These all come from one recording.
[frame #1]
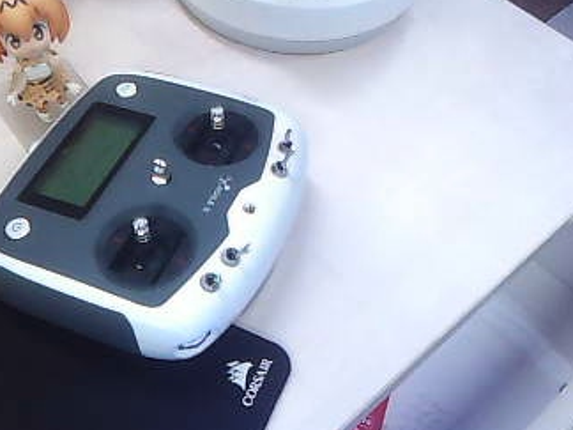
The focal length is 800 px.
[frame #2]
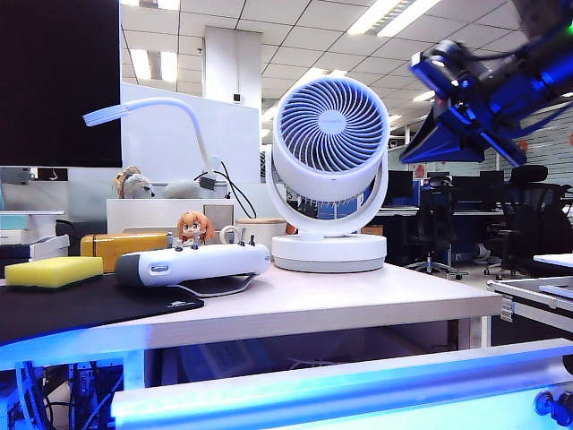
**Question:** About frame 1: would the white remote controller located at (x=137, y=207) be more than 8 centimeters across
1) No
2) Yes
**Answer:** 2

